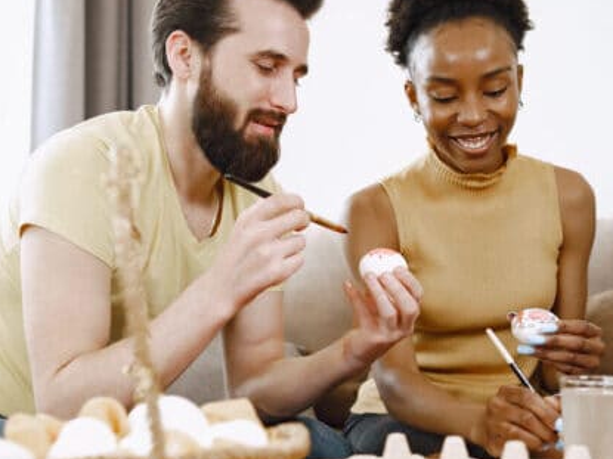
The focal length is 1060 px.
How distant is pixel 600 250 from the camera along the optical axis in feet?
7.50

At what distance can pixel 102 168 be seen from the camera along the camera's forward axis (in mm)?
1556

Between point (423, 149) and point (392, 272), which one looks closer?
point (392, 272)

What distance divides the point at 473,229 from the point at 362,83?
1194 millimetres

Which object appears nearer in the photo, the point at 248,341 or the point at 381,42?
the point at 248,341

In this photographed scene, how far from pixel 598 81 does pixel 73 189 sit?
64.3 inches

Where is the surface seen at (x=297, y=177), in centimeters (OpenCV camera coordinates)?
(-3, -16, 322)

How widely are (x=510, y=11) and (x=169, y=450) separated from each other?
1528 mm

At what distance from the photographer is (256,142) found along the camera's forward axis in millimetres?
1696

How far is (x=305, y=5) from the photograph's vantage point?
1773mm

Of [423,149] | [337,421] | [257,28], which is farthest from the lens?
[423,149]

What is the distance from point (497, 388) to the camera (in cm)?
188

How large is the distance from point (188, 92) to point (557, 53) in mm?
1352

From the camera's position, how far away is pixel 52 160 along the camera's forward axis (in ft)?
5.04

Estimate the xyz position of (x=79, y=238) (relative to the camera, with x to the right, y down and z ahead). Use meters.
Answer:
(-0.31, 0.01, 1.45)

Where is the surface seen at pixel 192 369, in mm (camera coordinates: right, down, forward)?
(-237, 293, 2215)

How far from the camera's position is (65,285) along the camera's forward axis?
4.67 ft

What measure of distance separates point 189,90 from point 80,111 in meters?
1.52

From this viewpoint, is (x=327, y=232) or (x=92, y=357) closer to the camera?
(x=92, y=357)

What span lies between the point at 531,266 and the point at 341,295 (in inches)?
24.2

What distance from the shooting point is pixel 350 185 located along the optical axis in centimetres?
311

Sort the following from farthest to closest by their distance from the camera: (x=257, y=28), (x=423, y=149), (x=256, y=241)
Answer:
(x=423, y=149) > (x=257, y=28) > (x=256, y=241)

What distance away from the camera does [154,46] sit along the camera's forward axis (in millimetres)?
1802
